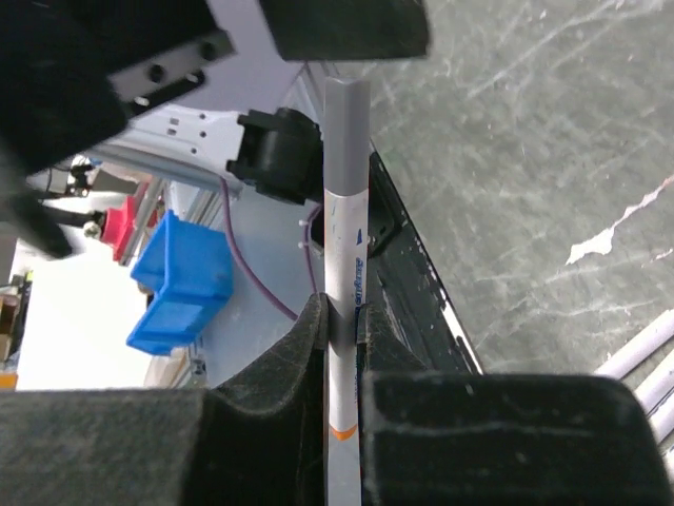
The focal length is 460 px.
(1) Where along the depth axis is the point at (419, 30), counting from the camera (cm)? Tell me briefly.
Solution: Maybe 10.7 centimeters.
(2) Is the point at (593, 131) in excess of 80 centimeters from the lens? Reply YES or NO.
Solution: NO
(3) What distance separates the point at (649, 218) from the camera (cm)? Tell me briefly.
Solution: The point at (649, 218) sits about 27.9 centimeters away.
(4) Need depth of the point at (361, 34) from the camera. (Unit: cm) Tell me briefly.
Solution: I'd estimate 12.3 centimeters.
(5) Estimate the true distance between the point at (649, 218) and the point at (361, 34). (Unit: cm) Tell me briefly.
Solution: Best guess: 25.3 centimeters.
(6) How far into the scene is the point at (333, 113), counting from the camera (cm)? Tell me briefly.
Solution: Approximately 11.7 centimeters.
